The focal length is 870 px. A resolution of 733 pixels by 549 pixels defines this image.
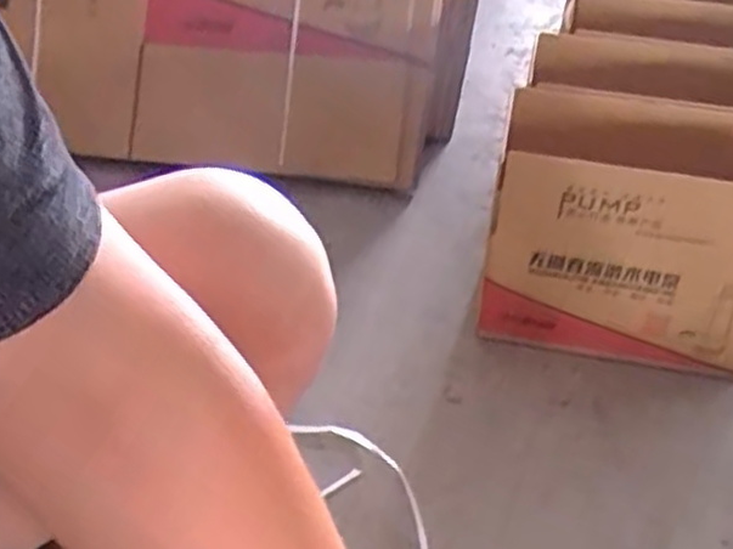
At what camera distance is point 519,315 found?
112.6cm

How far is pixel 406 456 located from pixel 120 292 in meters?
0.730

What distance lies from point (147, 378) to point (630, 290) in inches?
34.17

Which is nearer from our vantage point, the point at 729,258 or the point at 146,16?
the point at 729,258

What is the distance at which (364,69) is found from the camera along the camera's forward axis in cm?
145.6

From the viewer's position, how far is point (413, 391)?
1.073 meters

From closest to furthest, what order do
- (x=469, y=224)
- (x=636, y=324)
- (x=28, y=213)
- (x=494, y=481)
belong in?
(x=28, y=213) < (x=494, y=481) < (x=636, y=324) < (x=469, y=224)

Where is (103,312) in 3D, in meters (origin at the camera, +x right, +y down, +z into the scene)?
(-0.092, 0.013, 0.304)

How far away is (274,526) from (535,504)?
25.93 inches

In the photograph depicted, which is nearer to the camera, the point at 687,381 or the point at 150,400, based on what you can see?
the point at 150,400

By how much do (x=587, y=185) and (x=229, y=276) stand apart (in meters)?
0.679

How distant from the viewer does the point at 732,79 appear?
4.337 feet

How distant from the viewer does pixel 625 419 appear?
1.031 metres

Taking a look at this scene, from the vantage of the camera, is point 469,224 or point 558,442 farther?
point 469,224

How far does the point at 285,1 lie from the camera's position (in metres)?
1.445

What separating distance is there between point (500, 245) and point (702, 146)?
31.0 cm

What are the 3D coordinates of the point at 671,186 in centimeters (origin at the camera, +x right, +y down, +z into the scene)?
(35.0, -10.1, 99.3)

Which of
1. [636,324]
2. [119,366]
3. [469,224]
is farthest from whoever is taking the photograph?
[469,224]

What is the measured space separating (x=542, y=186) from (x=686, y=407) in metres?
0.327

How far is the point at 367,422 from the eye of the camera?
40.88 inches

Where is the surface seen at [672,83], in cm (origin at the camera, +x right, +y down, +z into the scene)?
(48.1, -30.0, 136.0)

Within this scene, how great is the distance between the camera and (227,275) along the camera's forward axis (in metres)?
0.420

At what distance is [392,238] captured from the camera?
144.3 centimetres
